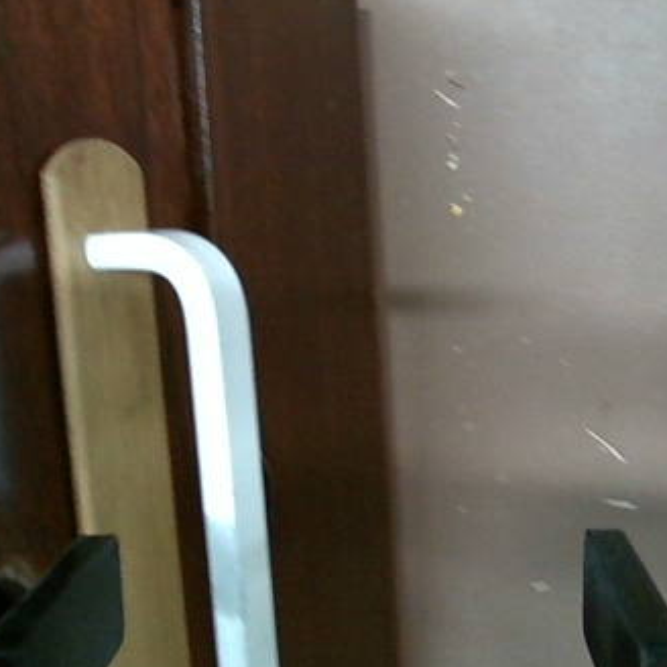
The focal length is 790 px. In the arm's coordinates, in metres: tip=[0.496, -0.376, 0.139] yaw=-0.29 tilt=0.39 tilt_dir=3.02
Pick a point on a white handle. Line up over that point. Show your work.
White handle: pixel (186, 261)
Where the gripper would land: (520, 368)
Offset right in the picture ~ -0.031 m
Offset up in the picture ~ 0.063 m
Picture right, in the arm's axes = (cos(yaw), sin(yaw)) = (cos(-0.29), sin(-0.29)) = (0.958, -0.286)
Picture up, in the arm's axes = (-sin(yaw), cos(yaw)) = (0.286, 0.958)
Move = offset right * picture right + offset up * picture up = -0.031 * (0.958, -0.286) + 0.063 * (0.286, 0.958) = (-0.012, 0.069) m
Goal = tip + move = (0.496, -0.376) + (-0.012, 0.069) = (0.484, -0.307) m
Length of the move = sqrt((-0.012)**2 + 0.069**2) = 0.070 m
Lined up before the move (within 0.02 m)? 0.070 >= 0.02, so no
